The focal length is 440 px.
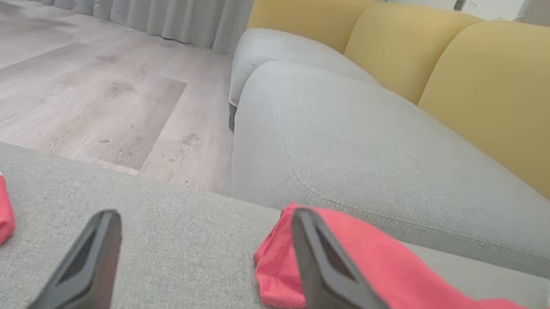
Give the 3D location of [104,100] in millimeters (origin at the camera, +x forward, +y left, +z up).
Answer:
(1678, 677, 218)

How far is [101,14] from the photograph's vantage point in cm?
347.1

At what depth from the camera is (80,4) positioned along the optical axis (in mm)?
3440

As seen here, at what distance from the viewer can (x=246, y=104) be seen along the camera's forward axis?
1307mm

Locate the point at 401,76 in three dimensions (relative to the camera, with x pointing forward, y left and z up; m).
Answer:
(1.854, -0.487, 0.305)

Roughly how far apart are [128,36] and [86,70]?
120.0cm

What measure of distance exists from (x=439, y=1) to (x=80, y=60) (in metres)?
1.930

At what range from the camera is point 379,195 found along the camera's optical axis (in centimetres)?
64.0

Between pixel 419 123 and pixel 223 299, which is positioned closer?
pixel 223 299

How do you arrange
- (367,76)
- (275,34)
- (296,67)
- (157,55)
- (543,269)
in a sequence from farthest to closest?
(157,55) > (275,34) > (367,76) > (296,67) > (543,269)

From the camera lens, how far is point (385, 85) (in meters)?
1.988

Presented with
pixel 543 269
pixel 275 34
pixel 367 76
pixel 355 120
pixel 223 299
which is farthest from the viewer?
pixel 275 34

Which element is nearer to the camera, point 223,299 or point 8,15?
point 223,299

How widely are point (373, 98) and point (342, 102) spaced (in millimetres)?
218

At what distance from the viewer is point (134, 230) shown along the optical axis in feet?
1.005

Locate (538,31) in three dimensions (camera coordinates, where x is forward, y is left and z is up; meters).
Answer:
(1.304, -0.698, 0.326)

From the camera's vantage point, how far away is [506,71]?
49.94 inches

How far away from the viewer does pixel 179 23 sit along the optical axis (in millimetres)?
3546

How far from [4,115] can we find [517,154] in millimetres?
1419

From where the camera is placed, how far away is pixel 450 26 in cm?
170.9

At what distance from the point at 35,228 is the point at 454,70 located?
149.5 centimetres

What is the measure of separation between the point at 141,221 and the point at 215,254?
0.065 m
